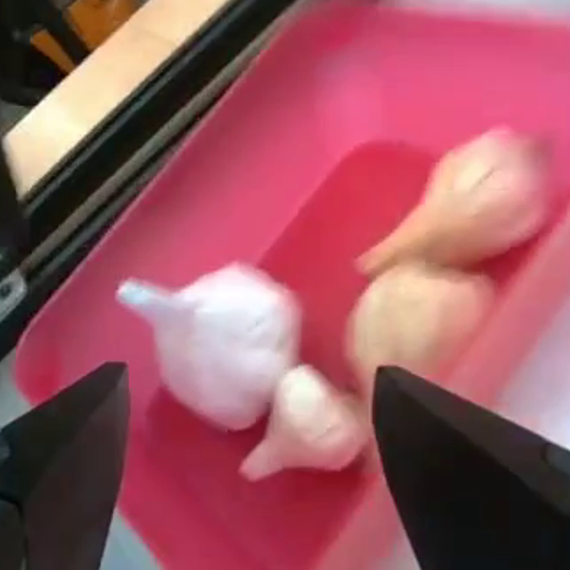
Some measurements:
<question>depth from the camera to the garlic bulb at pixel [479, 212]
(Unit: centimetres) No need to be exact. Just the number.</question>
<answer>18</answer>
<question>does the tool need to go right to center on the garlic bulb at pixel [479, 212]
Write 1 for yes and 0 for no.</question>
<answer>1</answer>
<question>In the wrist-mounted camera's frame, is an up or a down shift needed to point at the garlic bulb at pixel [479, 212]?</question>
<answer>up</answer>
